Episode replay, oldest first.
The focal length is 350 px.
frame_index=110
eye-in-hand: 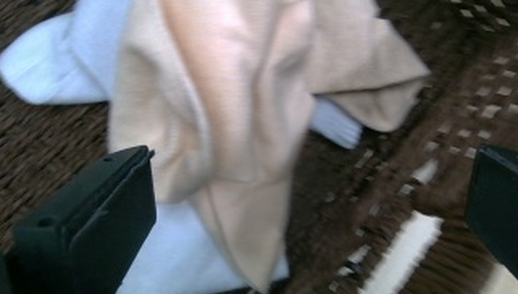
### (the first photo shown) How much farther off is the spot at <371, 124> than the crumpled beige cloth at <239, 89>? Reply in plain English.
The gap is 0.064 metres.

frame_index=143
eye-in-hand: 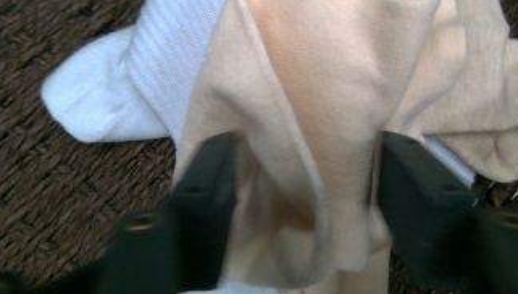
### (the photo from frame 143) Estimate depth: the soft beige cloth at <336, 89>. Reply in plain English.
0.093 metres from the camera.

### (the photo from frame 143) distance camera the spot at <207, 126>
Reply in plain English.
It's about 0.093 metres away.

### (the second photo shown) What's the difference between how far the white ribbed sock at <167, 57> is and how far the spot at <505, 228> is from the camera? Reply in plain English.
It's 0.063 metres farther away.

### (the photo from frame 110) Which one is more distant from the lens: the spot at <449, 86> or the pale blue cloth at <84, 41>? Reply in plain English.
The spot at <449, 86> is deeper.

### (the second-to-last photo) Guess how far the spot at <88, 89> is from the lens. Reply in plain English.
I'd estimate 0.171 metres.

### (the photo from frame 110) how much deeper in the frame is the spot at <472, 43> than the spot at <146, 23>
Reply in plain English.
Depth difference is 0.105 metres.

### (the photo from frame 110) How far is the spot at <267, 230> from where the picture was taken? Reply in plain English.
Estimated at 0.167 metres.

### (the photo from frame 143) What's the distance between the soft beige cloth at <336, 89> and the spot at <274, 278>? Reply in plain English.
I get 0.054 metres.

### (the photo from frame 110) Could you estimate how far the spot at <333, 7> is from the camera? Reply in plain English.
Estimated at 0.189 metres.

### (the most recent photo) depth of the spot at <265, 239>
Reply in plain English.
That's 0.094 metres.

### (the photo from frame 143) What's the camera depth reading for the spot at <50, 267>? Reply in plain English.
Around 0.140 metres.

